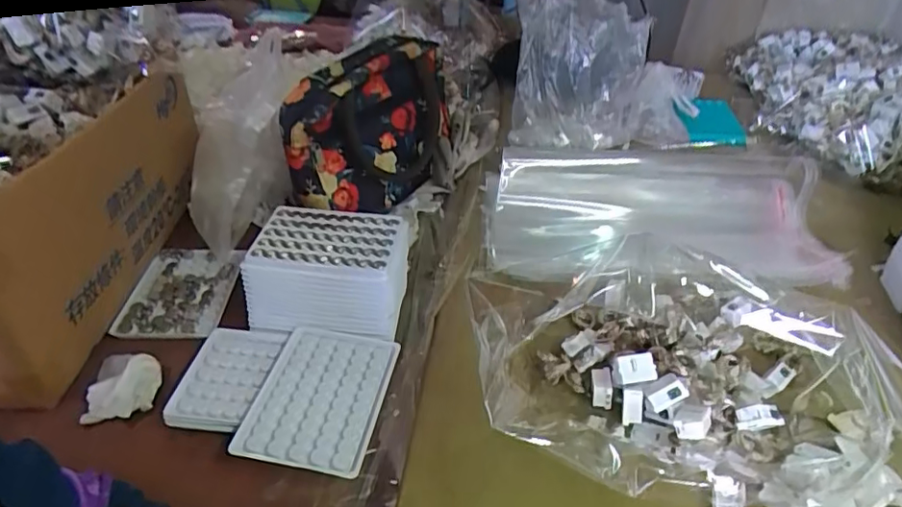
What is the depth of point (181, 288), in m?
0.554
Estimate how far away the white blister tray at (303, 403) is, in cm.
44.4
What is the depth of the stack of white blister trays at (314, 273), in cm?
51.9
